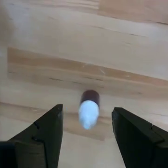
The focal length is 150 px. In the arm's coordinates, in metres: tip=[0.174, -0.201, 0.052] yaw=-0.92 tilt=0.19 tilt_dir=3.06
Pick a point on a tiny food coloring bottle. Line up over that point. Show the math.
Tiny food coloring bottle: pixel (87, 108)
Going straight down, the gripper lands at: (92, 75)
Offset right in the image ≈ -0.002 m
Offset up in the image ≈ -0.019 m
Image right, in the arm's axes = (cos(yaw), sin(yaw)) = (cos(-0.92), sin(-0.92)) = (0.606, -0.796)
Image up, in the arm's axes = (-sin(yaw), cos(yaw)) = (0.796, 0.606)
Move = offset right × image right + offset up × image up = -0.002 × (0.606, -0.796) + (-0.019) × (0.796, 0.606) = (-0.016, -0.010) m
New position = tip + move = (0.174, -0.201) + (-0.016, -0.010) = (0.158, -0.211) m
Distance to move = √((-0.016)² + (-0.010)²) = 0.019 m
Lined up before the move (within 0.02 m)? 0.019 < 0.02, so yes
